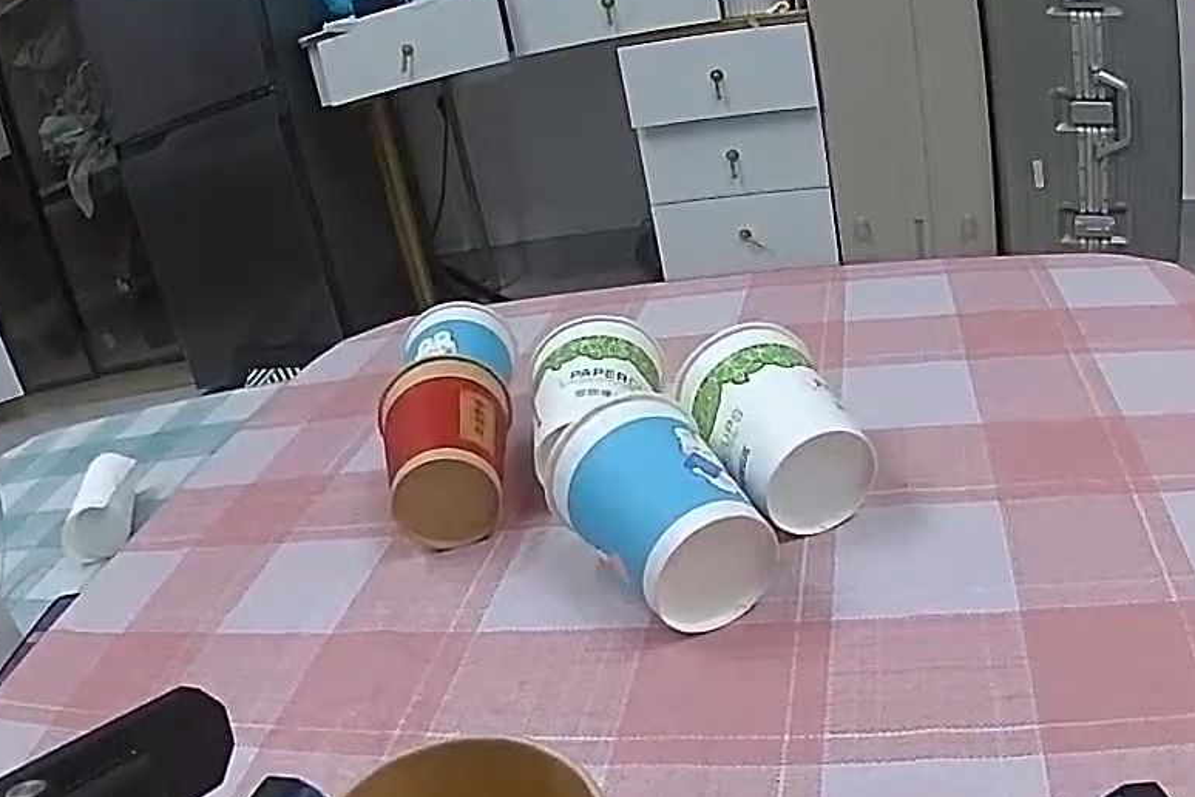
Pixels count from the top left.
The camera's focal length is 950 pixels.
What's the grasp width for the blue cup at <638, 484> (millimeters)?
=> 55
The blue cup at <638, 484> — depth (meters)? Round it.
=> 0.36
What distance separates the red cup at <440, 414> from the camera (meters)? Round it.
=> 0.44
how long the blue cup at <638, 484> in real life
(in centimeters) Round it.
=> 10
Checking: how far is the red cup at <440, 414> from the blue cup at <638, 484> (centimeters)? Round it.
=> 14
